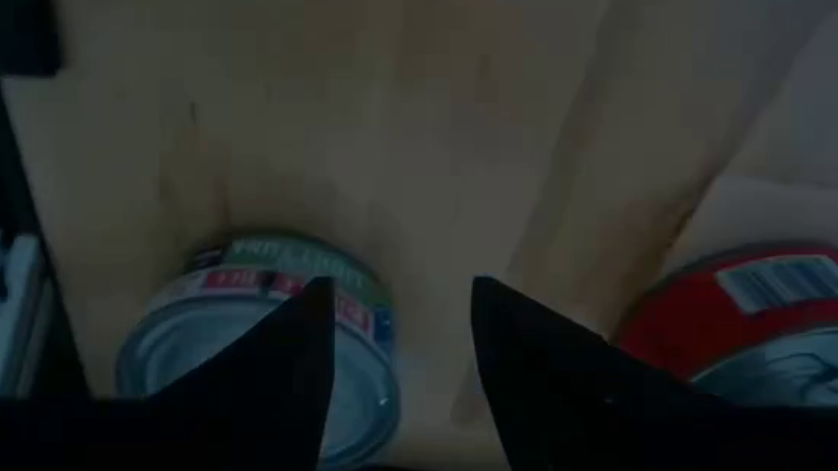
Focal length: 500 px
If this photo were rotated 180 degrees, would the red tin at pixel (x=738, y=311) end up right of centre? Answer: no
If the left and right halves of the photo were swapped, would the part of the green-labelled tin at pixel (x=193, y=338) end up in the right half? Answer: yes
